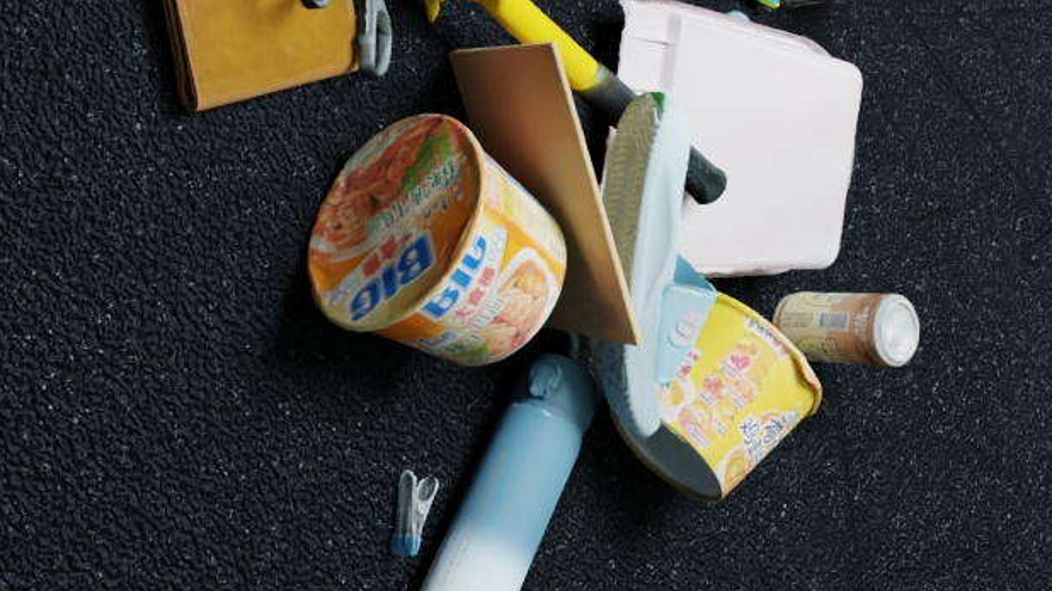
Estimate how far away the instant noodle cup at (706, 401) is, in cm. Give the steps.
Opposite edges: (648, 469), (783, 334)
Physical span ≈ 14.5 cm
Span in pixels = √((783 - 648)² + (469 - 334)²) = 191 px
Focal length ≈ 1560 px
Depth = focal length · physical span / span in pixels = 1560 · 14.5 / 191 = 118.4 cm
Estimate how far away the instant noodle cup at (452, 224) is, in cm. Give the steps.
Opposite edges: (307, 247), (566, 245)
Physical span ≈ 17.1 cm
Span in pixels = √((566 - 307)² + (247 - 245)²) = 259 px
Depth = focal length · physical span / span in pixels = 1560 · 17.1 / 259 = 103.0 cm
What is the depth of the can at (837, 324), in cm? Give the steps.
Opposite edges: (772, 322), (920, 326)
Physical span ≈ 12.4 cm
Span in pixels = √((920 - 772)² + (326 - 322)²) = 148 px
Depth = focal length · physical span / span in pixels = 1560 · 12.4 / 148 = 130.7 cm
